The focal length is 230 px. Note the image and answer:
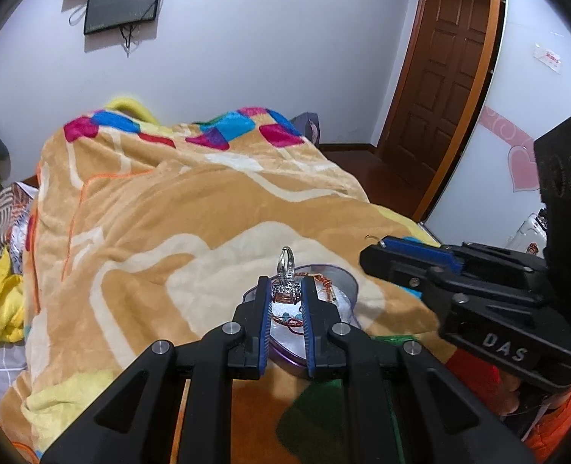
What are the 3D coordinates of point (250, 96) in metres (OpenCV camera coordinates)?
(-0.220, -0.831, 1.255)

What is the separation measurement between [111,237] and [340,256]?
0.27 m

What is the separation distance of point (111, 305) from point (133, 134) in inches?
16.72

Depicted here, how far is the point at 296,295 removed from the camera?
0.382ft

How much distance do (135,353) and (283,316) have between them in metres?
0.13

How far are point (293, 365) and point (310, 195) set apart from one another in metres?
0.23

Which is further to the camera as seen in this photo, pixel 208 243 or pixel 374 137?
pixel 374 137

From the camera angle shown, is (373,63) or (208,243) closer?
(208,243)

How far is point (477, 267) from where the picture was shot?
111 mm

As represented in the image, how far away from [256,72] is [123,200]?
125.6cm

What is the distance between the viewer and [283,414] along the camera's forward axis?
132 mm

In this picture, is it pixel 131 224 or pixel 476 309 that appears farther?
pixel 131 224

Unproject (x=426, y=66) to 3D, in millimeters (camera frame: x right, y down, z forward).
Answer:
(1119, -1297, 1237)

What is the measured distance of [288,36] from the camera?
3.430ft

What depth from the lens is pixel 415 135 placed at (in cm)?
158.4

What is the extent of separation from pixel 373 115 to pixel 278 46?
1124 mm

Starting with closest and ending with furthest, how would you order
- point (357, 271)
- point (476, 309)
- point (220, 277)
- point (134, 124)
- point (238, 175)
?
point (476, 309), point (220, 277), point (357, 271), point (238, 175), point (134, 124)

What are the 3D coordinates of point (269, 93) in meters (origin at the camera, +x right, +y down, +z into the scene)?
(-0.104, -0.880, 1.292)

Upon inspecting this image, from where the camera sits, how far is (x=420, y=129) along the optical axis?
1.52m

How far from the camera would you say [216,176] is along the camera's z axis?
294 mm

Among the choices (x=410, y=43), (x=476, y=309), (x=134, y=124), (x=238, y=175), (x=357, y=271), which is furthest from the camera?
(x=410, y=43)

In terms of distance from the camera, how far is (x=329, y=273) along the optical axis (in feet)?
0.69

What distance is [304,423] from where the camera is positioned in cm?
12.7
